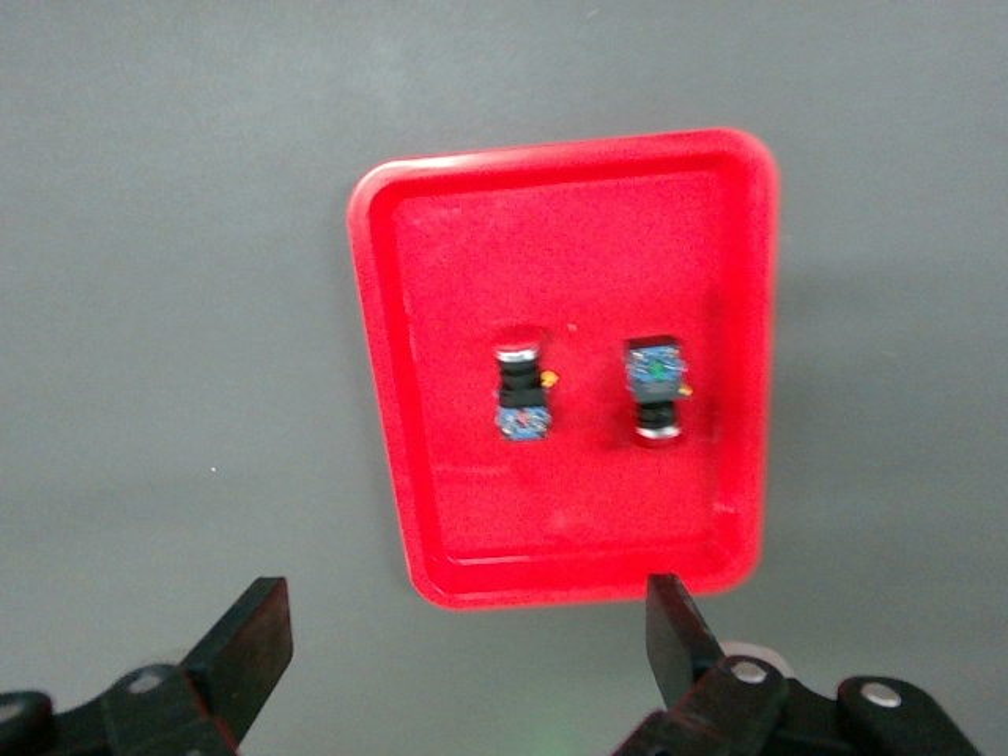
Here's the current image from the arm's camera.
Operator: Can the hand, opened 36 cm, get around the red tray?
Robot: Yes
